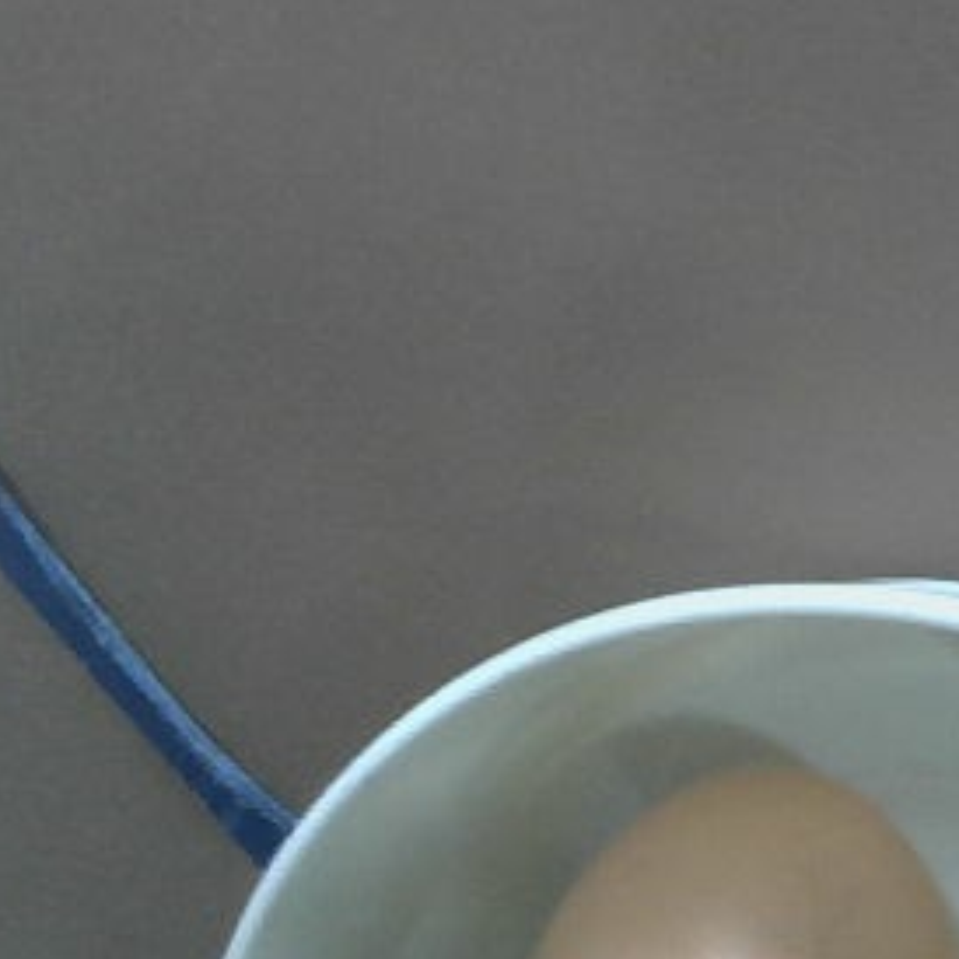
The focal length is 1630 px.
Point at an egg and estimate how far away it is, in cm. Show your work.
Pixel: (750, 936)
Endpoints: (554, 913), (953, 913)
Size in pixels = 953 - 554 = 399 px
Actual size ≈ 3.9 cm
Depth = focal length * actual size / size in pixels = 1630 * 3.9 / 399 = 15.9 cm
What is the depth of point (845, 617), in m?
0.164
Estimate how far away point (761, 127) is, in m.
0.171
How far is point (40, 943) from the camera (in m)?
0.209
